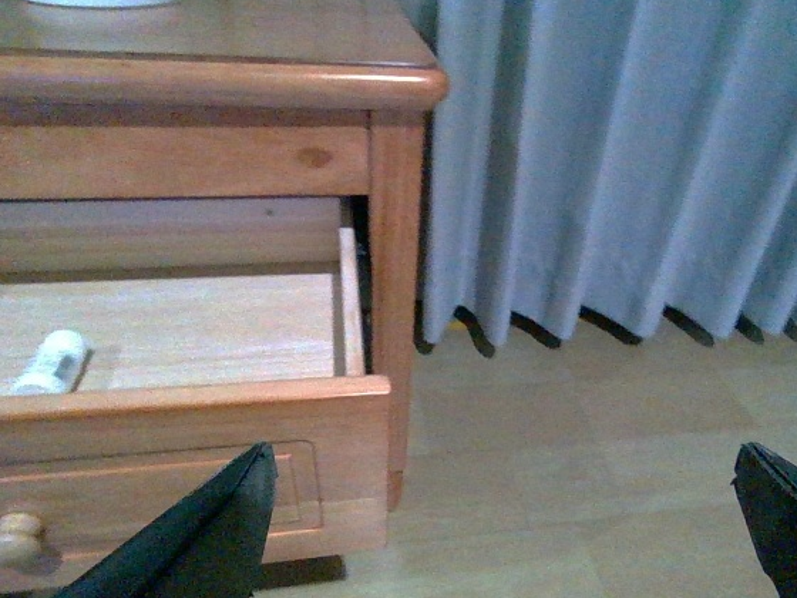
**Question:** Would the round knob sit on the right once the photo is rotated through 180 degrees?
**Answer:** Yes.

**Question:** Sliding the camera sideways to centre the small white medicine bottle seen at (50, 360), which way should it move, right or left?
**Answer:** Left.

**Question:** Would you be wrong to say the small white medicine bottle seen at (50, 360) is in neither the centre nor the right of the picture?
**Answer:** No.

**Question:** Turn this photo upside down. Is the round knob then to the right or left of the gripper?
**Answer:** Right.

